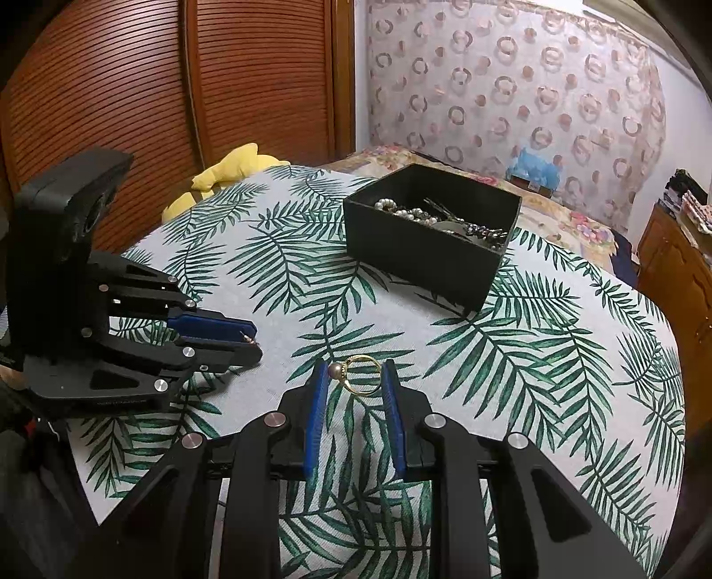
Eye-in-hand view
Query: Which one is closer to the lens, the point at (x=428, y=195) or the point at (x=410, y=88), in this image?
Result: The point at (x=428, y=195).
Query: Roughly how far is the point at (x=299, y=298) from the point at (x=378, y=65) in the actual scene?
Result: ~2344 mm.
Query: Say how far the point at (x=538, y=274) is from the point at (x=428, y=195).
Result: ~147 mm.
Query: How far does the point at (x=410, y=88) sit from the point at (x=151, y=139)?
Result: ~1849 mm.
Query: What's the depth to the point at (x=151, y=139)?
Result: ~600 mm.
Query: how much farther is the point at (x=487, y=226) compared to the point at (x=299, y=298)
Result: ~46 mm.
Query: What depth does the camera see the point at (x=538, y=274) at?
Result: ~228 mm.
Query: what is distance of the point at (x=378, y=65) to the camera
Result: ~1591 mm.
